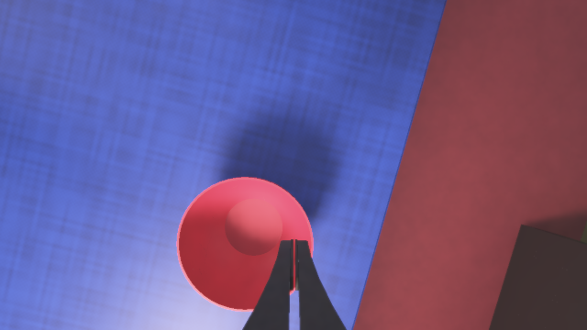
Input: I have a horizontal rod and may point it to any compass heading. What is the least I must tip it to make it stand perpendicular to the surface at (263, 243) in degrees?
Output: around 90 degrees
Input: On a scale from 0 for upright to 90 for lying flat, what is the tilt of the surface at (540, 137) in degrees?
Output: around 90 degrees
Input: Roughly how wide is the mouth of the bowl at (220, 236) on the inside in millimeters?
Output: around 79mm
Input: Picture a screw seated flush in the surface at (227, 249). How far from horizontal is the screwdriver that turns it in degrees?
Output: around 46 degrees
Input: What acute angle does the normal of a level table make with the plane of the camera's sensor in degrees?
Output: around 87 degrees
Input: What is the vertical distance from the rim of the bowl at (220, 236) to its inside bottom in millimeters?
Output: around 40mm
